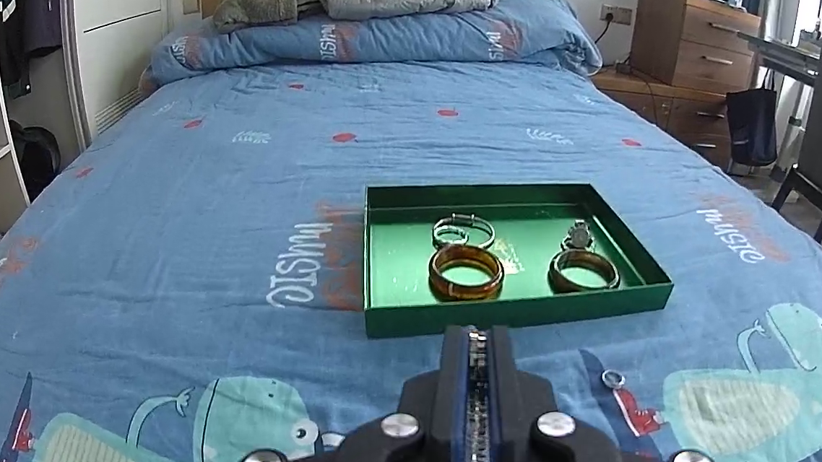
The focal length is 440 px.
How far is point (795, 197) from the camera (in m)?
1.868
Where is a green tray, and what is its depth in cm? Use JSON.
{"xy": [529, 218], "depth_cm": 56.6}
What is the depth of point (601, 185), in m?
0.683
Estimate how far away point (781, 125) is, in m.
1.765
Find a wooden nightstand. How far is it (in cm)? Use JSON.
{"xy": [686, 113], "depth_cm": 183.4}
